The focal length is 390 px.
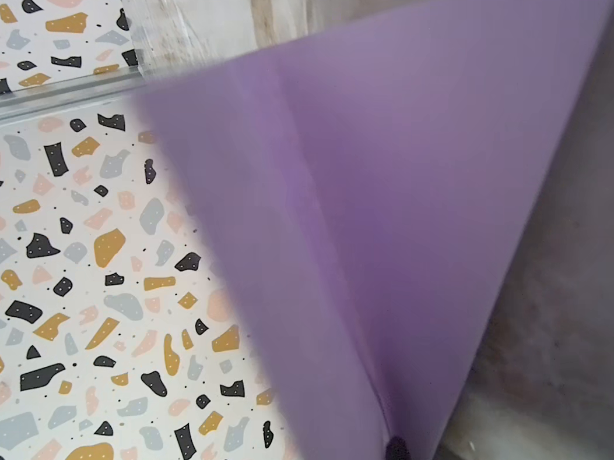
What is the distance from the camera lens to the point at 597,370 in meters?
0.060

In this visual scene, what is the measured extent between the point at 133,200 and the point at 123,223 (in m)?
0.043

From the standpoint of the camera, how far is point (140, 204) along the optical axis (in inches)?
30.58

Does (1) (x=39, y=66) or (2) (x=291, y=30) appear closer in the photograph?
(2) (x=291, y=30)

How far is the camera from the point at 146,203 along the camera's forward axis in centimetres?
77.8

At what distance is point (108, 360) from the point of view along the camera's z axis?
0.731 metres

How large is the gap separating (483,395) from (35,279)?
791 mm

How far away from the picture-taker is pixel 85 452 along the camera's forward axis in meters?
0.705

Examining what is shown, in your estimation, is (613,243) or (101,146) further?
(101,146)

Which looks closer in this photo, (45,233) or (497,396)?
(497,396)

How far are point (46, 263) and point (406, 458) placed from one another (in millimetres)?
786

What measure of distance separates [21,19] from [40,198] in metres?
0.261

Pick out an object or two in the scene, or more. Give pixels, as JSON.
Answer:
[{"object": "creased paper", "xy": [409, 193]}]

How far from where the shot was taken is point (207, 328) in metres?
0.764

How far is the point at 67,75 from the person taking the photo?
745mm

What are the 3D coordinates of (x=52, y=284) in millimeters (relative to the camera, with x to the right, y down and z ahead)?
(-401, 84, 734)

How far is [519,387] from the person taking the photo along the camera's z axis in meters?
0.082

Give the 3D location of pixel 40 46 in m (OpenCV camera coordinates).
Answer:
(-0.374, -0.250, 0.664)
